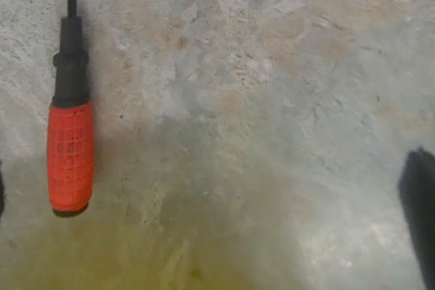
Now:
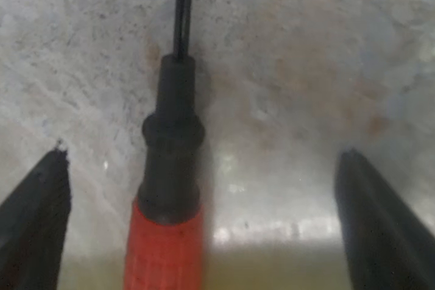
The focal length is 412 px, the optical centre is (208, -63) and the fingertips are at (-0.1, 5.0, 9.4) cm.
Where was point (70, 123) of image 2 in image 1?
[16, 70]
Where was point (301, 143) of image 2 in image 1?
[145, 60]
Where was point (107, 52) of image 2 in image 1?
[35, 23]
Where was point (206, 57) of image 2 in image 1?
[89, 17]
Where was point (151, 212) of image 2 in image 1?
[58, 104]
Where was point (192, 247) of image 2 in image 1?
[84, 124]
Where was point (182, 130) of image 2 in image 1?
[75, 57]
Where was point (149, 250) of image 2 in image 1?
[57, 124]
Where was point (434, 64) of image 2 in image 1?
[205, 4]
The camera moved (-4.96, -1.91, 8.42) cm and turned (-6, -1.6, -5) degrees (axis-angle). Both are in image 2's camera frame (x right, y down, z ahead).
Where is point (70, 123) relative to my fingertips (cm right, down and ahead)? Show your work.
In image 1: (16, 70)
Lens distortion: small
With the camera's turn undone = (16, 70) rotated by (6, 1.6, 5) degrees = (26, 7)
Shift in y = 7 − 123 = -116 px
Pixels from centre = 7 − (-63) = 70 px
Depth = (focal length × move down − pixels from centre × move ahead) / shift = (412 × (-1.91) − 70 × 8.42) / (-116) = (-786.92 − 589.4) / (-116) = -1376.32 / (-116) = 11.9 cm
Right of the camera ≈ -4.0 cm
Down from the camera ≈ 5.0 cm
Offset = (right, down, depth) − fingertips = (-4.0, 5.0, 11.9) − (-0.1, 5.0, 9.4) = (-3.9, 0.0, 2.5) cm
Between the fingers? no
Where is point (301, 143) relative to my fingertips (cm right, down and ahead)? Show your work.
In image 1: (145, 60)
Lens distortion: small
With the camera's turn undone = (145, 60) rotated by (6, 1.6, 5) degrees = (150, 9)
Shift in x = 150 − 301 = -151 px
Pixels from centre = 150 − 208 = -58 px
Depth = (focal length × move right − pixels from centre × move ahead) / shift = (412 × (-4.96) − (-58) × 8.42) / (-151) = (-2043.52 − (-488.36)) / (-151) = -1555.16 / (-151) = 10.3 cm
Right of the camera ≈ 2.4 cm
Down from the camera ≈ 4.8 cm
Offset = (right, down, depth) − fingertips = (2.4, 4.8, 10.3) − (-0.1, 5.0, 9.4) = (2.5, -0.2, 0.9) cm
Between the fingers? maybe
